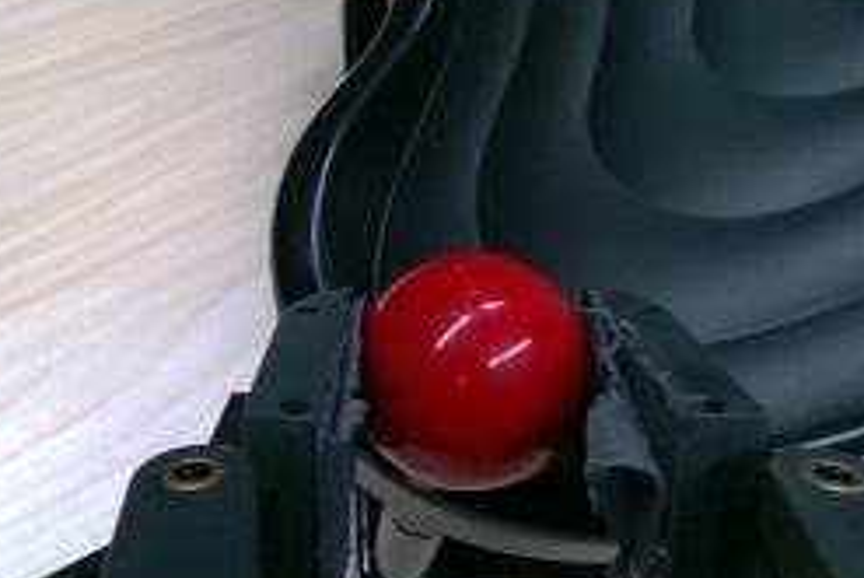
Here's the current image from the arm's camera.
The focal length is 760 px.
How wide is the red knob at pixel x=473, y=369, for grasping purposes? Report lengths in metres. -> 0.028
